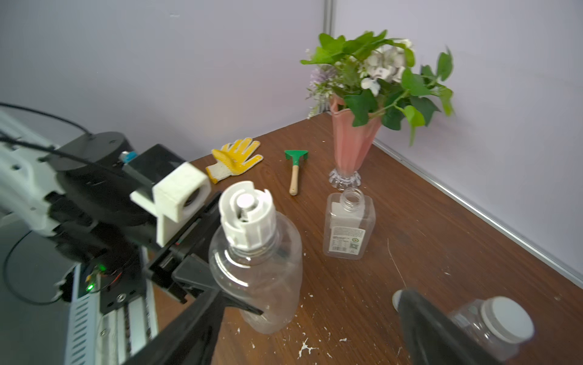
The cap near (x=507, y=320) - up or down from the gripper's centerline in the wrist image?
Down.
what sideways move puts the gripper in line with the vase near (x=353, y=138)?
Right 112 mm.
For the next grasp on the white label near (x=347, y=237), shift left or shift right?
Right.
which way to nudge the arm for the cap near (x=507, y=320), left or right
Right.
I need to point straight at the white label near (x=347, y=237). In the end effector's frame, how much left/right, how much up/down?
Right 84 mm and down 169 mm.
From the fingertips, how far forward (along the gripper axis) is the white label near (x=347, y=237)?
242 mm.
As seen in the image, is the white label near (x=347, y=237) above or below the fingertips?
Above.
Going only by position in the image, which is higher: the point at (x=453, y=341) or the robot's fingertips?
The robot's fingertips.
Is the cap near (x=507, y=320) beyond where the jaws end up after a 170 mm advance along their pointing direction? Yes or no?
No.
